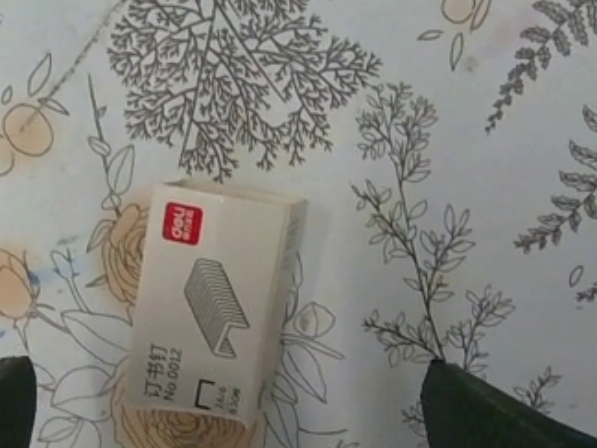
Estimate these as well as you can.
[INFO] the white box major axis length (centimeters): 5.3
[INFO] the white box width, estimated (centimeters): 3.3
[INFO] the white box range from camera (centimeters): 15.8
